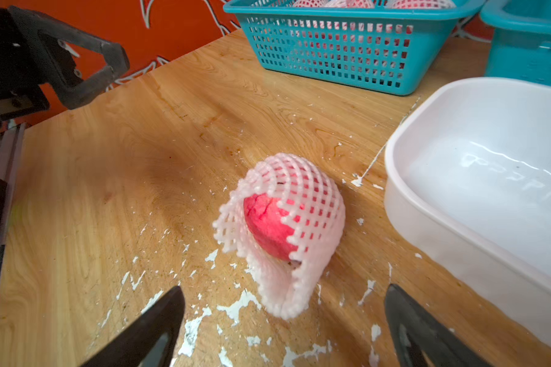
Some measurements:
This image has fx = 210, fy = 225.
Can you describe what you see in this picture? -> A reddish-pink round object partly covered by a pale pink foam net sits on a worn wooden table, with a white container to the right and turquoise baskets behind it.
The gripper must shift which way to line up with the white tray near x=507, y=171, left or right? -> Right
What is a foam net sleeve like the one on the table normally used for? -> It is normally used to cushion fruit and protect it from bruising.
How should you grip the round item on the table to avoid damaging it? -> Gently, with a light squeeze.
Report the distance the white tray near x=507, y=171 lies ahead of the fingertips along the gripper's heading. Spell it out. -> Twelve centimetres
